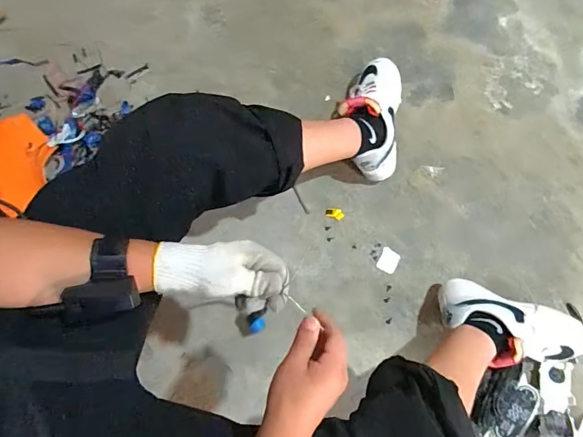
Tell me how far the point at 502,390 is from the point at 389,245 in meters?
0.34

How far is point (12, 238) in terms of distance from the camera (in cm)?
42.1

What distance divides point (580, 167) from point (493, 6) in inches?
18.16

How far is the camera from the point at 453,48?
1004mm

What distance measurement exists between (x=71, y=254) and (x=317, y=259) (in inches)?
20.10

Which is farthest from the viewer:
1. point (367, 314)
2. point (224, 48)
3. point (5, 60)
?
point (224, 48)

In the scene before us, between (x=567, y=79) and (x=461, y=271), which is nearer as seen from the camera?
(x=461, y=271)

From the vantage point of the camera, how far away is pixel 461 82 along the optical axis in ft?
3.20

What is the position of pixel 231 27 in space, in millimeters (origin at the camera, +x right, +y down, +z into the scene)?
(-160, -511, 1077)

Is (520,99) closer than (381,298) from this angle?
No

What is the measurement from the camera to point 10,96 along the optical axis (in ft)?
3.02

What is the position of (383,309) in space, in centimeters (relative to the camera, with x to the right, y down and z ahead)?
(19.1, 18.9, 83.2)

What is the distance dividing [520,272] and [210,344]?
2.156ft

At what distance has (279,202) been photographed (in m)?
0.86

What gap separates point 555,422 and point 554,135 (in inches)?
24.39

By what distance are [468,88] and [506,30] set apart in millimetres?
207

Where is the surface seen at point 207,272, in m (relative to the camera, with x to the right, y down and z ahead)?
(-0.093, 0.059, 0.444)

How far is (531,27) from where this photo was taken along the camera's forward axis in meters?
1.03

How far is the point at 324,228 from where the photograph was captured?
2.837ft

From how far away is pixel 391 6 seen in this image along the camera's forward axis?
1.01m

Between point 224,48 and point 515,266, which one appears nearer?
point 515,266

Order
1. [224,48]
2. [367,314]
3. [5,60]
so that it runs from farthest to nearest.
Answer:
[224,48]
[5,60]
[367,314]

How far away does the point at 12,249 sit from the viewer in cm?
41.6
